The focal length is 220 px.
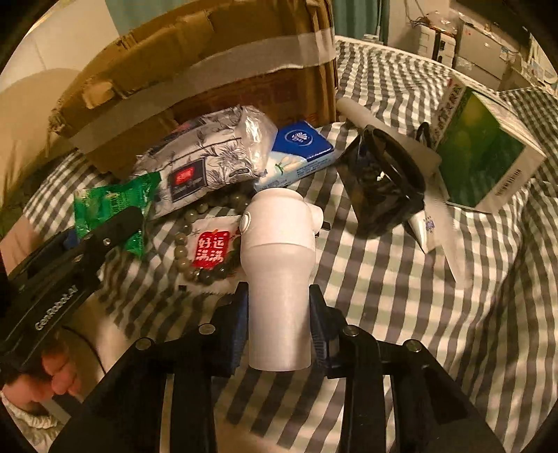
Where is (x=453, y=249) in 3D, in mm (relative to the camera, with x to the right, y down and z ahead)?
(132, 12, 123)

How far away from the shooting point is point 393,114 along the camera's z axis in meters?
0.19

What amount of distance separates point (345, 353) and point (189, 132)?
183mm

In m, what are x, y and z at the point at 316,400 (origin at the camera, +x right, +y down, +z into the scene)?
(0.023, 0.101, 0.101)

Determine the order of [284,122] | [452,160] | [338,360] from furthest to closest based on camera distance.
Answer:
[284,122]
[452,160]
[338,360]

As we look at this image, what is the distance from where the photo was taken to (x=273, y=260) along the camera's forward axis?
0.333ft

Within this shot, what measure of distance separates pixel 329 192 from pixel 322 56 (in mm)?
112

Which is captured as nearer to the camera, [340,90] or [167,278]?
[167,278]

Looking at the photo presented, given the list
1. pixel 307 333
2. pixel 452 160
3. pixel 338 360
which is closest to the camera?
pixel 338 360

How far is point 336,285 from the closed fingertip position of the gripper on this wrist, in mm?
38

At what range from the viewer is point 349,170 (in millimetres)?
138

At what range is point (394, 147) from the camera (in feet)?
0.40

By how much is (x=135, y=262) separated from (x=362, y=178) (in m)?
0.20

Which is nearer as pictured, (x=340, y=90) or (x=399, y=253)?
(x=399, y=253)

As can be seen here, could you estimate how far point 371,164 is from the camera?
4.73 inches

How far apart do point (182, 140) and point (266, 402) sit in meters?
0.20

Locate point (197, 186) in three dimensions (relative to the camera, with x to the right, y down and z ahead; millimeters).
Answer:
(-60, -35, 148)

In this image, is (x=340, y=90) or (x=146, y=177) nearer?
(x=146, y=177)

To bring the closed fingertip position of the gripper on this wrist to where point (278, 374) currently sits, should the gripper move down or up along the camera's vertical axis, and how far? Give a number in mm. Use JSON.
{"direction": "down", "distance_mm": 51}

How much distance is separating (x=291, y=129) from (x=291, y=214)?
0.11 meters

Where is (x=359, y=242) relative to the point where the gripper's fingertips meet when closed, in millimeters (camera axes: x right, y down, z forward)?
(56, -30, 16)

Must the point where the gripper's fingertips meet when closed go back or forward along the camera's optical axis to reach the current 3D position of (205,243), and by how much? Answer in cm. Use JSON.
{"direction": "forward", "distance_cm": 3.4}

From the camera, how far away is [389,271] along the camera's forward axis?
0.433ft

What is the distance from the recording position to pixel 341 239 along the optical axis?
14.8cm

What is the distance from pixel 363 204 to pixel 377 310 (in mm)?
69

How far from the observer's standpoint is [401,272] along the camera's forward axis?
13.0cm

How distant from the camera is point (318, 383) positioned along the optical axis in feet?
0.35
